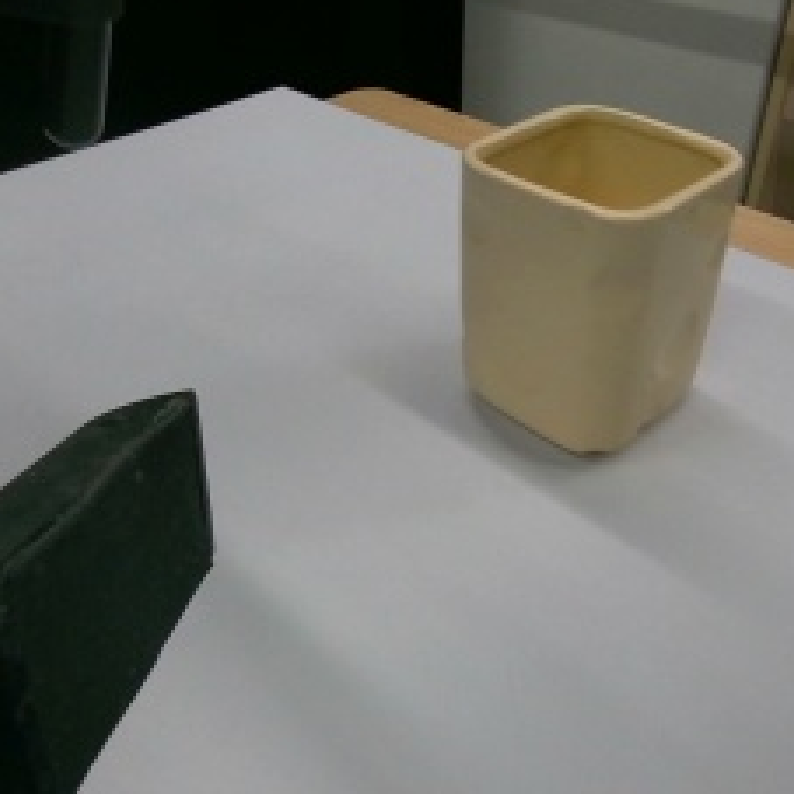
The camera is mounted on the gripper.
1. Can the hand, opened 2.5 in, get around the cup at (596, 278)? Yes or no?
no
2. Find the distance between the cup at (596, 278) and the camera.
24.6 cm
